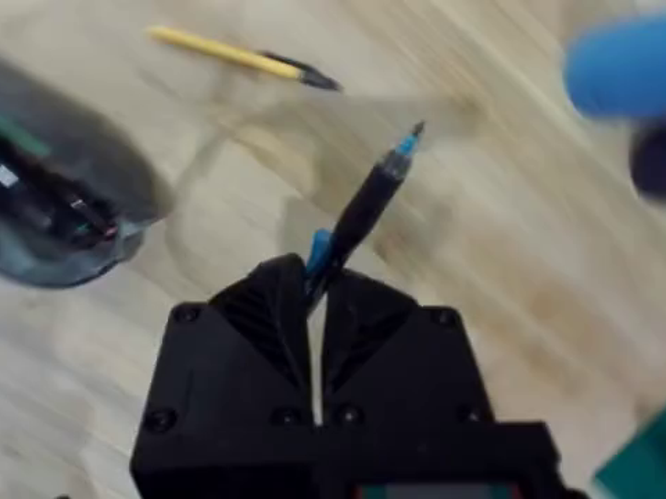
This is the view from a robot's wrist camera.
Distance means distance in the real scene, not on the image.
Measure the straight-line distance from the point at [378, 49] to the point at [593, 283]. Roughly is fine.
about 29 centimetres
The point at [378, 49] and the point at [593, 283]: how much farther off is the second one? Roughly is fine.
about 8 centimetres
Taking the point at [57, 81] as the closer one, how much farther is the point at [486, 358]? Roughly is fine.
about 11 centimetres
between the point at [11, 117] and the point at [415, 122] which is further from camera
the point at [415, 122]
Tell me the distance from the viewpoint to the point at [57, 101]. Roughly is fine.
about 37 centimetres
